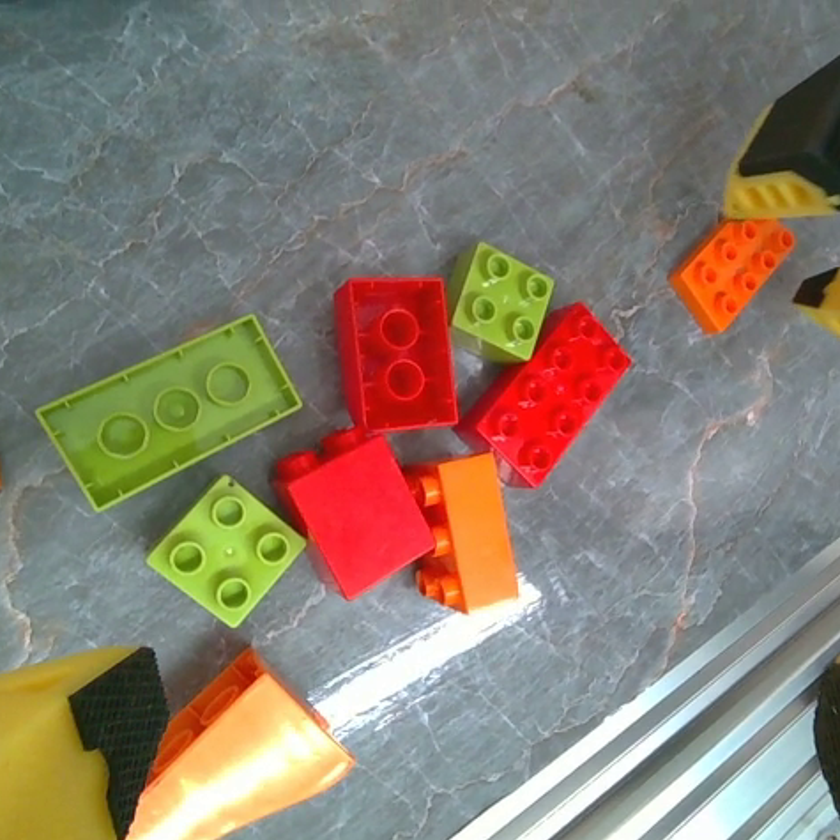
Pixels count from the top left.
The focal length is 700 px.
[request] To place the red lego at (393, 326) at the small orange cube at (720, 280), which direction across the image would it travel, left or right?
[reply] Right.
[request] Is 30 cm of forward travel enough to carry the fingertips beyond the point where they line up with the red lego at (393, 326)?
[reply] Yes.
